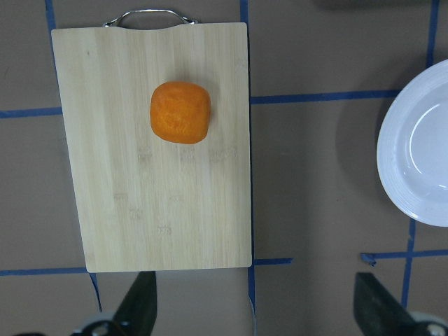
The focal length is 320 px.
The white round plate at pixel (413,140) is on the left or the right of the end effector?
=> Right.
How far is the orange from the end of the gripper fingers in cm?
=> I estimate 23.8 cm.
Does the robot need to move its hand up or down, as its camera sees things, to point at the white round plate?
=> Up.
Forward gap along the gripper's axis between gripper tips and the white round plate in cm?
=> 28.8 cm.
